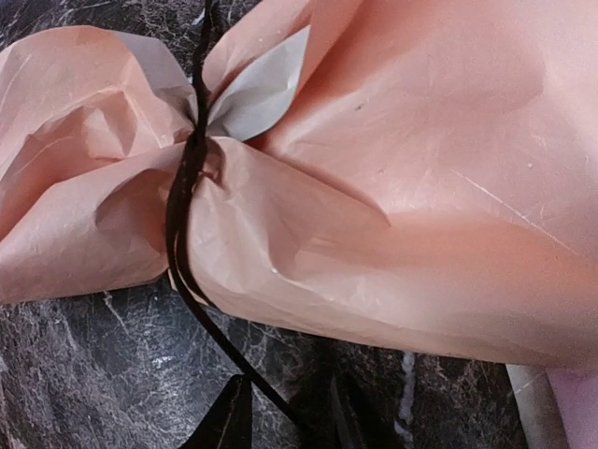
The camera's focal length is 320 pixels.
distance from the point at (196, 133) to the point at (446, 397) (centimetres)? My estimate is 12.9 centimeters.
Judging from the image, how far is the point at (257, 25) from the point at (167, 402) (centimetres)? It comes to 14.8 centimeters.
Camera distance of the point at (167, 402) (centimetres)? About 11.4 centimeters from the camera.
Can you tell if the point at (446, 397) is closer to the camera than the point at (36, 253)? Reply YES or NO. NO.
